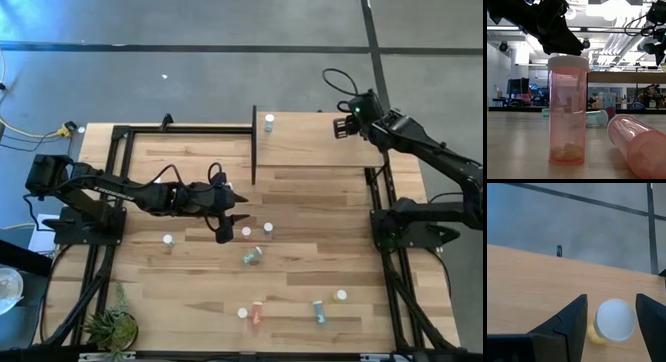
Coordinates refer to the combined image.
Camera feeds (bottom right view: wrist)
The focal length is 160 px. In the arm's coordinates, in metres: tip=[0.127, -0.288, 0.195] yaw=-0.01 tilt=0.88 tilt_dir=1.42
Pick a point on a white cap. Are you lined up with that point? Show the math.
White cap: at (628, 320)
Going straight down, the gripper lands at: (614, 300)
Offset right in the picture ≈ 0.008 m
Offset up in the picture ≈ -0.014 m
Picture right, in the arm's axes = (cos(yaw), sin(yaw)) = (cos(-0.01), sin(-0.01)) = (1.000, -0.010)
Picture up, in the arm's axes = (-sin(yaw), cos(yaw)) = (0.010, 1.000)
Move = offset right * picture right + offset up * picture up = 0.008 * (1.000, -0.010) + (-0.014) * (0.010, 1.000) = (0.008, -0.014) m
Target = tip + move = (0.127, -0.288) + (0.008, -0.014) = (0.135, -0.302) m
Distance to move = sqrt(0.008^2 + (-0.014)^2) = 0.016 m
Lined up (within 0.02 m)? 0.016 < 0.02, so yes
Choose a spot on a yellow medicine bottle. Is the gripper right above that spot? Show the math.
Yellow medicine bottle: at (614, 321)
Going straight down, the gripper lands at: (614, 300)
Offset right in the picture ≈ -0.001 m
Offset up in the picture ≈ -0.015 m
Picture right, in the arm's axes = (cos(yaw), sin(yaw)) = (cos(-0.01), sin(-0.01)) = (1.000, -0.010)
Picture up, in the arm's axes = (-sin(yaw), cos(yaw)) = (0.010, 1.000)
Move = offset right * picture right + offset up * picture up = -0.001 * (1.000, -0.010) + (-0.015) * (0.010, 1.000) = (-0.001, -0.015) m
Target = tip + move = (0.127, -0.288) + (-0.001, -0.015) = (0.126, -0.303) m
Distance to move = sqrt((-0.001)^2 + (-0.015)^2) = 0.015 m
Lined up (within 0.02 m)? 0.015 < 0.02, so yes
